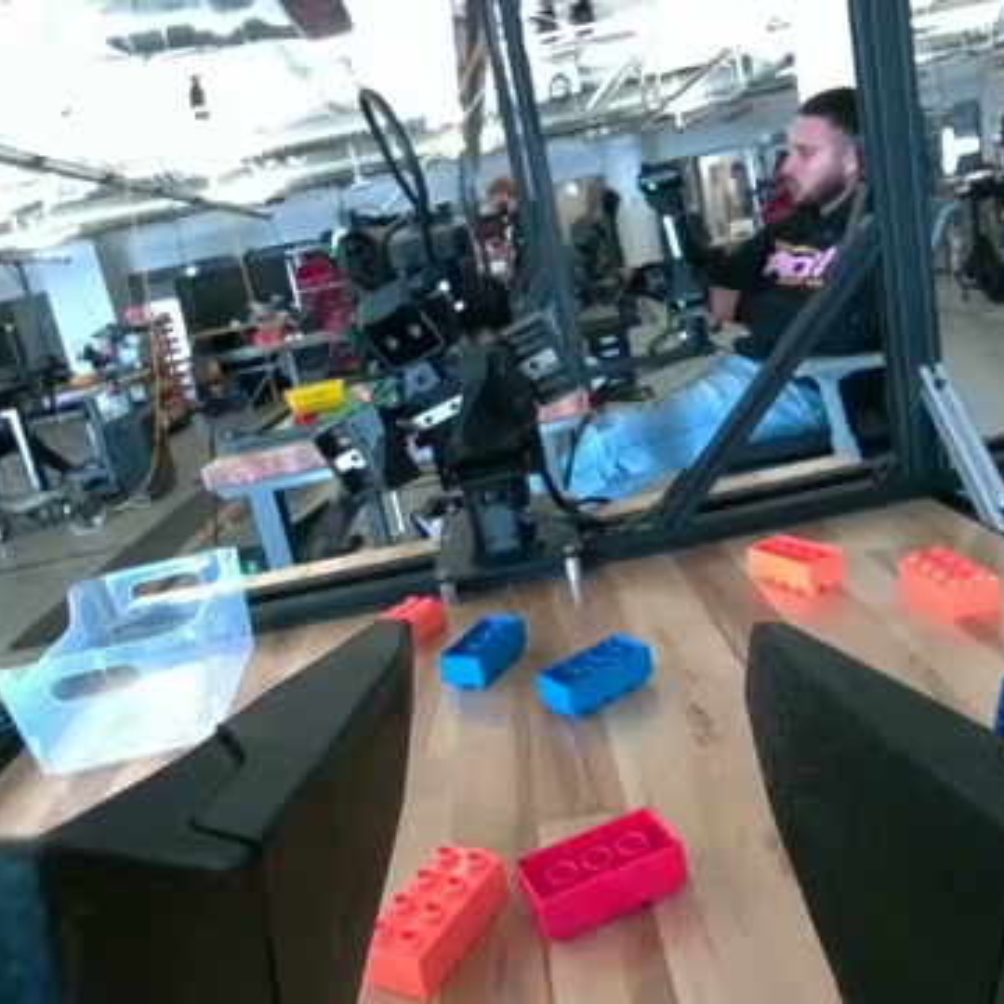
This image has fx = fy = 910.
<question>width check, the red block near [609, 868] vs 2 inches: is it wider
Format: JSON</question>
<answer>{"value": false}</answer>
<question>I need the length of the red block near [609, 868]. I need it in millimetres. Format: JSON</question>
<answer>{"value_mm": 65}</answer>
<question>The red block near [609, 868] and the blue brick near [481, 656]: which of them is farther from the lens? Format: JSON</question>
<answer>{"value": "blue brick"}</answer>
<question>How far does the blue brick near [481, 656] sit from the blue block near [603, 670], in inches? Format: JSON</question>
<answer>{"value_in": 3.6}</answer>
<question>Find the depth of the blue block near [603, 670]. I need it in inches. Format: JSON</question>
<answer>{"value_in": 21.0}</answer>
